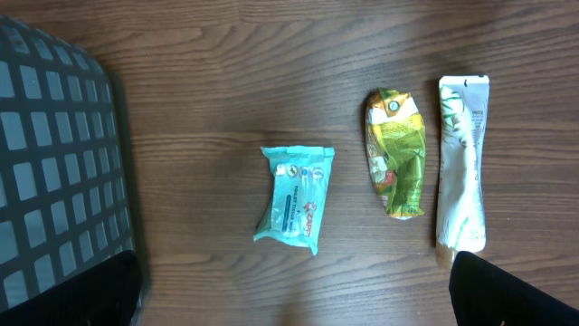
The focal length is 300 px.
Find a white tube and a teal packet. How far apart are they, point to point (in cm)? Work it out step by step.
White tube: pixel (461, 234), depth: about 31.0 cm
Teal packet: pixel (300, 163), depth: about 34.1 cm
Offset in the image plane: about 18.6 cm
Depth offset = 34.1 - 31.0 = 3.1 cm
Total distance = sqrt(offset in the image plane^2 + depth offset^2) = sqrt(18.6^2 + 3.1^2) = 18.9 cm
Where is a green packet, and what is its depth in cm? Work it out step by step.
Position in the image: (394, 123)
Edge pixels: (395, 91), (395, 217)
Apparent size = 217 - 91 = 126 px
Real size: about 12.9 cm
Distance from the camera = focal length * real size / apparent size = 300 * 12.9 / 126 = 30.7 cm
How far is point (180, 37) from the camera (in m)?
0.349
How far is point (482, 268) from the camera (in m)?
0.079
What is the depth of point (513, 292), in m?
0.068
